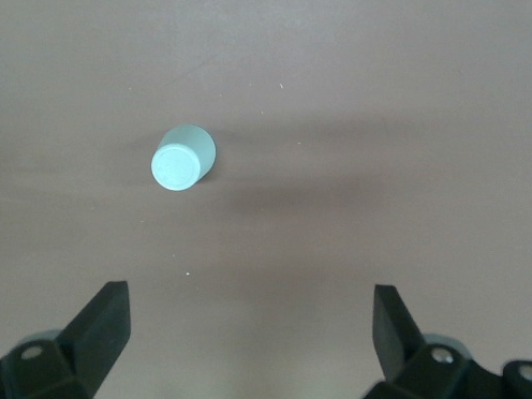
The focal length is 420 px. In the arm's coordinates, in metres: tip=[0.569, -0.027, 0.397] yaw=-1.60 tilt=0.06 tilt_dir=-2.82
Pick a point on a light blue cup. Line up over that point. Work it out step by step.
Light blue cup: at (186, 152)
Where the gripper would land: (265, 138)
Offset right in the image ≈ -0.090 m
Offset up in the image ≈ -0.002 m
Image right, in the arm's axes = (cos(yaw), sin(yaw)) = (cos(-1.60), sin(-1.60)) = (-0.029, -1.000)
Image up, in the arm's axes = (-sin(yaw), cos(yaw)) = (1.000, -0.029)
Move = offset right * image right + offset up * image up = -0.090 * (-0.029, -1.000) + (-0.002) * (1.000, -0.029) = (0.001, 0.090) m
Goal = tip + move = (0.569, -0.027) + (0.001, 0.090) = (0.570, 0.063) m
Distance to move = sqrt(0.001^2 + 0.090^2) = 0.090 m
Lined up to begin with (within 0.02 m)? 0.090 >= 0.02, so no
